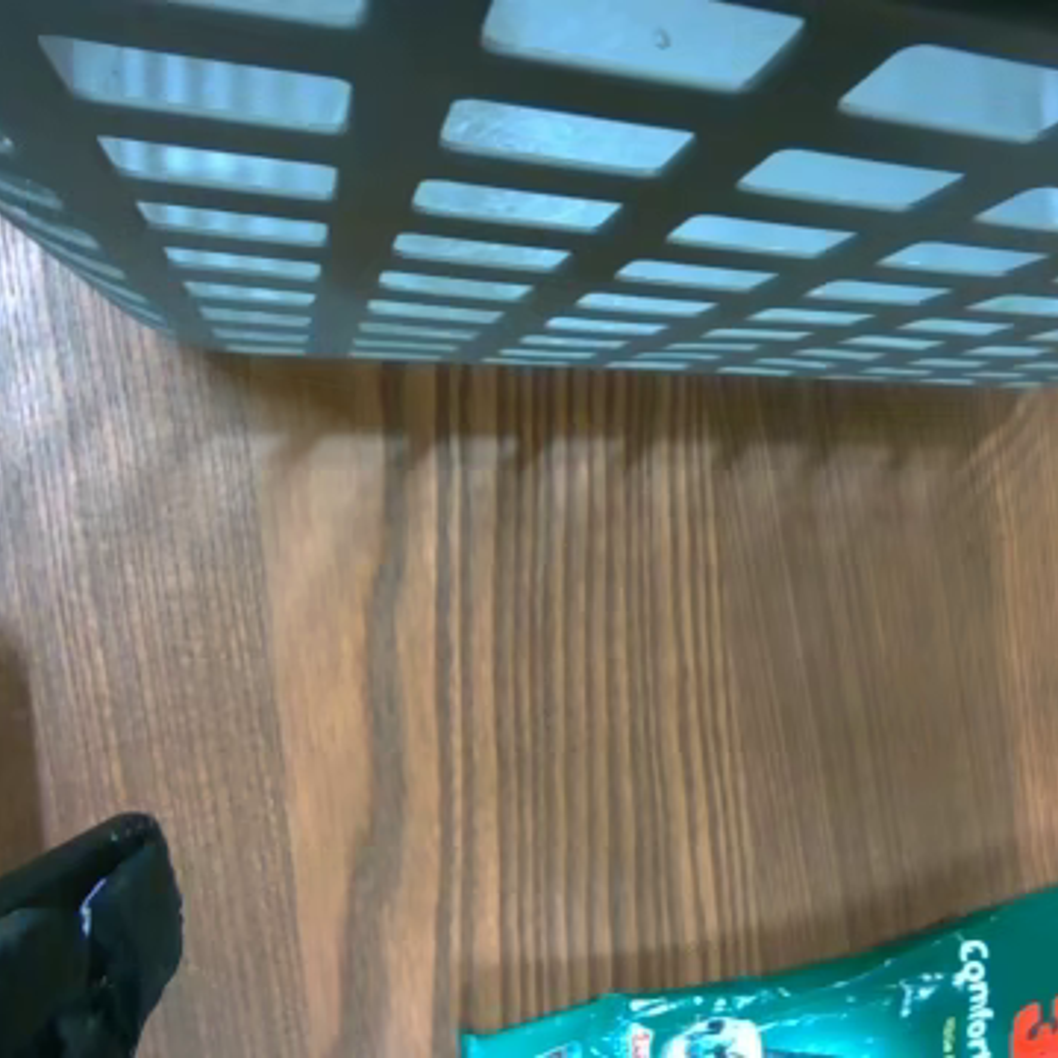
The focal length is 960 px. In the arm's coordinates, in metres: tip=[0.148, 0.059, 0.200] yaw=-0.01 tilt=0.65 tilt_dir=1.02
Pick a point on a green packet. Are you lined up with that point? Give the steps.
Green packet: pixel (974, 988)
Where the gripper would land if lowered vertically: (382, 693)
Error right in the picture ≈ 0.211 m
Error up in the picture ≈ -0.110 m
Picture right, in the arm's axes = (cos(yaw), sin(yaw)) = (cos(-0.01), sin(-0.01)) = (1.000, -0.010)
Picture up, in the arm's axes = (-sin(yaw), cos(yaw)) = (0.010, 1.000)
Move = error right × picture right + error up × picture up = 0.211 × (1.000, -0.010) + (-0.110) × (0.010, 1.000) = (0.210, -0.112) m
New position = tip + move = (0.148, 0.059) + (0.210, -0.112) = (0.358, -0.053) m
Length of the move = √(0.210² + (-0.112)²) = 0.238 m
Lined up (within 0.02 m)? 0.238 ≥ 0.02, so no
